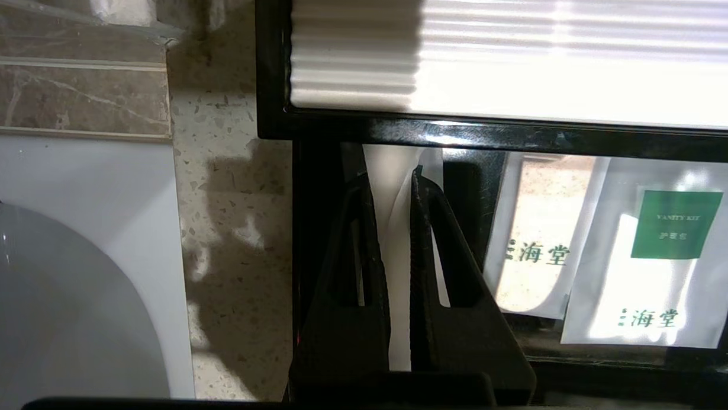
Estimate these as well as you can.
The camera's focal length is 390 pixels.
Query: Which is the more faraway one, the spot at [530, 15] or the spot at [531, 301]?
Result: the spot at [531, 301]
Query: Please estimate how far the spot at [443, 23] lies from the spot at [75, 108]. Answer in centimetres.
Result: approx. 51.7 centimetres
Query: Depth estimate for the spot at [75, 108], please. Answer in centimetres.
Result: approx. 46.0 centimetres
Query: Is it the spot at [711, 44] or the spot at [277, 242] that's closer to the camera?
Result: the spot at [711, 44]
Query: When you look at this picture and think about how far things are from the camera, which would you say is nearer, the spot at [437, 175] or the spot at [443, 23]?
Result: the spot at [443, 23]
